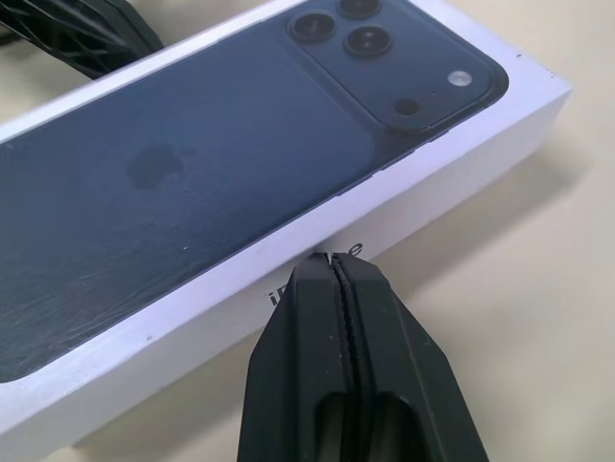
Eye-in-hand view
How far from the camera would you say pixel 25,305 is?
It's about 0.089 m away.

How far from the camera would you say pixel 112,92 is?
It's about 0.123 m away.

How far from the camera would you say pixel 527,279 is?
It's about 0.131 m away.

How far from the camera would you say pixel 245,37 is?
It's about 0.131 m away.

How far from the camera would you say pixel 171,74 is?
It's about 0.125 m away.

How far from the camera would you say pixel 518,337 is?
It's about 0.123 m away.

